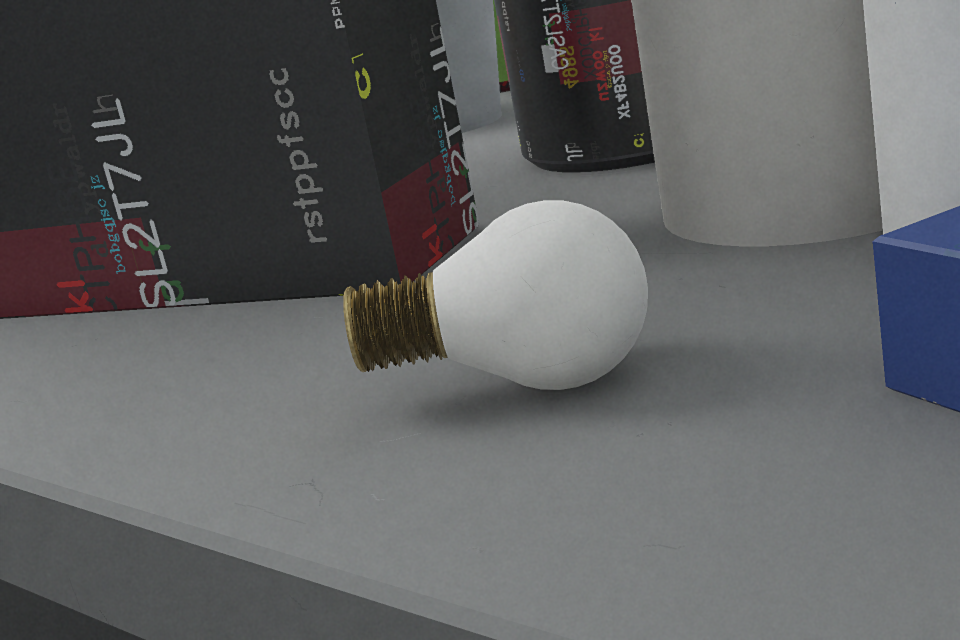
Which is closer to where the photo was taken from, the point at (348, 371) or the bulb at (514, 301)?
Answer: the bulb at (514, 301)
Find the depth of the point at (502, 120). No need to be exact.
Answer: approximately 21 in
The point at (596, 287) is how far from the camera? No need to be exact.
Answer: approximately 8 in
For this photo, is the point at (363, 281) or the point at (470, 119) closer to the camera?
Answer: the point at (363, 281)
